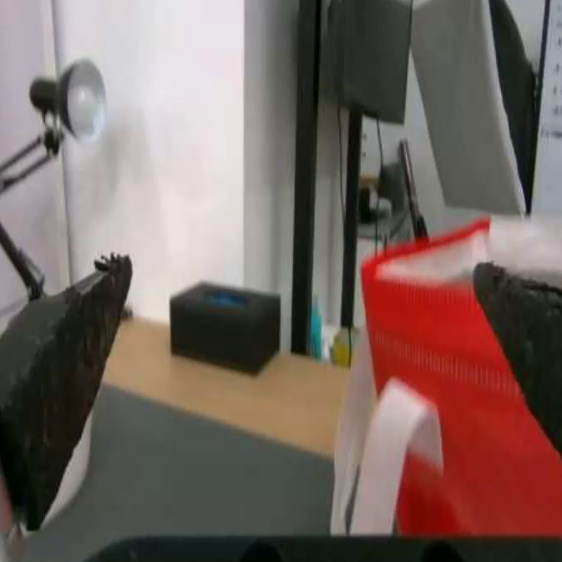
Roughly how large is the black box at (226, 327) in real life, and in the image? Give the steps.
Physical span ≈ 22.5 cm
Opposite edges: (170, 318), (279, 336)
Apparent span = √((279 - 170)² + (336 - 318)²) = 110 px
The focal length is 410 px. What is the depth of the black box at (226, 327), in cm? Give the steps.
Depth = focal length · physical span / apparent span = 410 · 22.5 / 110 = 83.9 cm
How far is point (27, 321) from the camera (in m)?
0.092
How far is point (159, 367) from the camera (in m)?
0.818
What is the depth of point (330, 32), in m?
0.847
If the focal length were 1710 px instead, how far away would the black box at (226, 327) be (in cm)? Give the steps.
Depth = focal length · physical span / apparent span = 1710 · 22.5 / 110 = 349.8 cm
